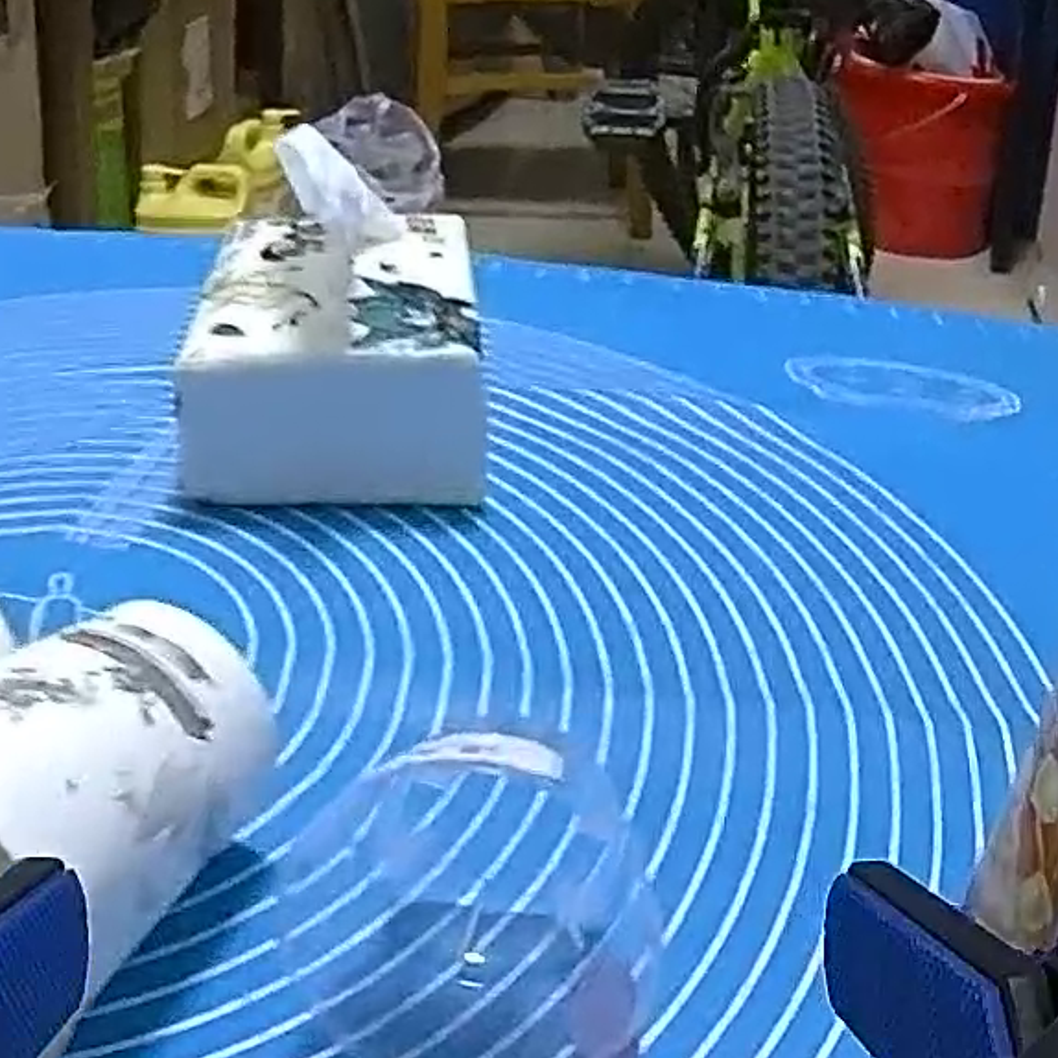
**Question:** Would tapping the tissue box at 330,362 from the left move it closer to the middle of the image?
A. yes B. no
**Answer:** A

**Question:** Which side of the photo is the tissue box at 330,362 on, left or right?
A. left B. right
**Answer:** A

